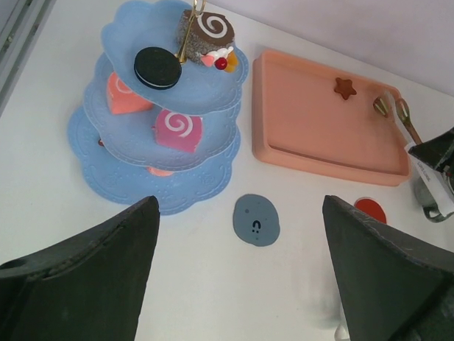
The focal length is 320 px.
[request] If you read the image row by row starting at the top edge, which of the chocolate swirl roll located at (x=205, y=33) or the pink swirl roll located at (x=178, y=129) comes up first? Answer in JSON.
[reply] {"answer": "the chocolate swirl roll"}
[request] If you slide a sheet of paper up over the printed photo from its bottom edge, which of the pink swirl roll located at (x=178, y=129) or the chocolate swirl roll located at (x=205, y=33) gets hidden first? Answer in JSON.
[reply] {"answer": "the pink swirl roll"}
